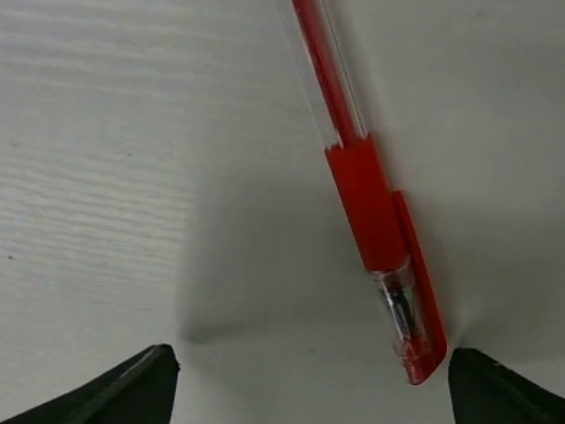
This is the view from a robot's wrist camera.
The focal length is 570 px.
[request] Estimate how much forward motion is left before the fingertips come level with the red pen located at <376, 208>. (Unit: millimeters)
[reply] Still 11 mm.
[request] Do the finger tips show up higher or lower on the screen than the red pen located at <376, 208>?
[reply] The finger tips are lower in the picture.
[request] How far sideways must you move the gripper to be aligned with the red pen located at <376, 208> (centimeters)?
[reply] Best guess: 1.5 cm right.
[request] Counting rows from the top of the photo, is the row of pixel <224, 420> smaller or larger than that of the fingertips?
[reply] The row number is larger for pixel <224, 420>.
